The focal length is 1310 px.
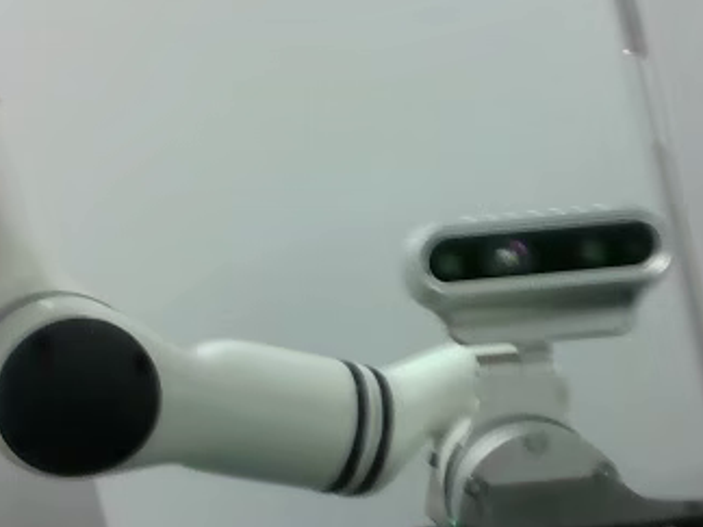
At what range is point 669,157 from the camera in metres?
0.73

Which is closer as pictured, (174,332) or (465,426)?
(465,426)

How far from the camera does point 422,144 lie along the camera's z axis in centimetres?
76.0

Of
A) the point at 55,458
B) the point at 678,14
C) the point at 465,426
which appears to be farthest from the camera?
the point at 678,14

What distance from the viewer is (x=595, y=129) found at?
2.426 feet

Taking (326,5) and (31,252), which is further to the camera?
(326,5)

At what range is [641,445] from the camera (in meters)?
0.74

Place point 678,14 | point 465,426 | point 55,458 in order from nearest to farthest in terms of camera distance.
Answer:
point 55,458 < point 465,426 < point 678,14

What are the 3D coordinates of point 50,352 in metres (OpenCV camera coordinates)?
(-0.108, 0.032, 0.474)

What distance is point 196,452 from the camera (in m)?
0.51

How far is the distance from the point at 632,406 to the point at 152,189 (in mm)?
314

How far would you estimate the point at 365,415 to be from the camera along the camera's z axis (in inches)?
21.26

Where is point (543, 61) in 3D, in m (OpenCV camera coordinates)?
(0.108, -0.113, 0.743)

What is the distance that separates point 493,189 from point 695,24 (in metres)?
0.14

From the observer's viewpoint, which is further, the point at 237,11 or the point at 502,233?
the point at 237,11

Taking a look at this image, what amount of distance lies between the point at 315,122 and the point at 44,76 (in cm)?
17.5

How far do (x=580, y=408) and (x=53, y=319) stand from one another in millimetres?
367

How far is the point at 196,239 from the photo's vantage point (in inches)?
31.42

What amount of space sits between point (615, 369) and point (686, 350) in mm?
41

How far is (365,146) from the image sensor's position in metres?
0.77

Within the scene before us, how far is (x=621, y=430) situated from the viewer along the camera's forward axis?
746 mm

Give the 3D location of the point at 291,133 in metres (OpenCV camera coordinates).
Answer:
(-0.035, -0.076, 0.779)
